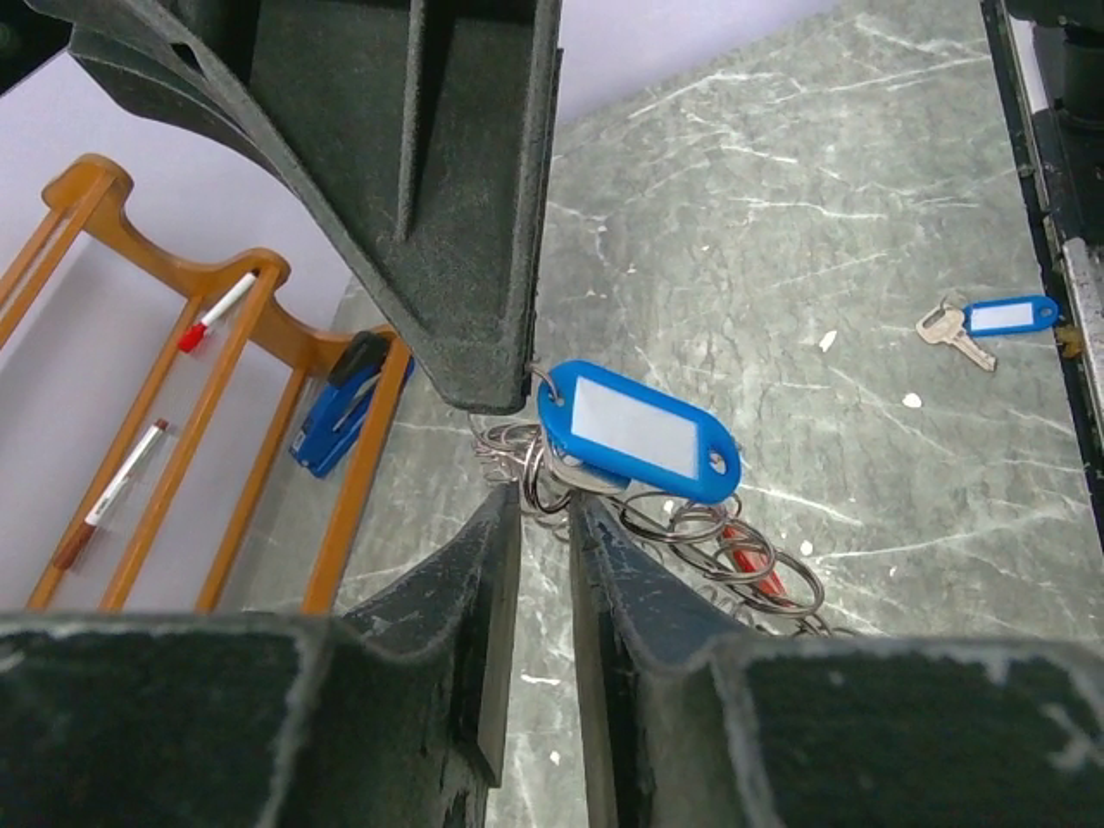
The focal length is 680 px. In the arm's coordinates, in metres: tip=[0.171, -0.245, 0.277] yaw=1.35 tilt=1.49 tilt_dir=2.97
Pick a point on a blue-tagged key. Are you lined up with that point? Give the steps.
Blue-tagged key: pixel (614, 423)
Where the gripper would land if lowered vertically: (556, 503)
Error right in the image ≈ 0.021 m
Error up in the image ≈ 0.007 m
Image right, in the arm's axes = (cos(yaw), sin(yaw)) = (cos(1.35), sin(1.35)) = (0.219, 0.976)
Image up, in the arm's axes = (-sin(yaw), cos(yaw)) = (-0.976, 0.219)
Move = error right × image right + error up × image up = 0.021 × (0.219, 0.976) + 0.007 × (-0.976, 0.219) = (-0.002, 0.022) m
Goal = tip + move = (0.171, -0.245) + (-0.002, 0.022) = (0.169, -0.223) m
Length of the move = √((-0.002)² + 0.022²) = 0.022 m
Lined up (within 0.02 m)? 0.022 ≥ 0.02, so no
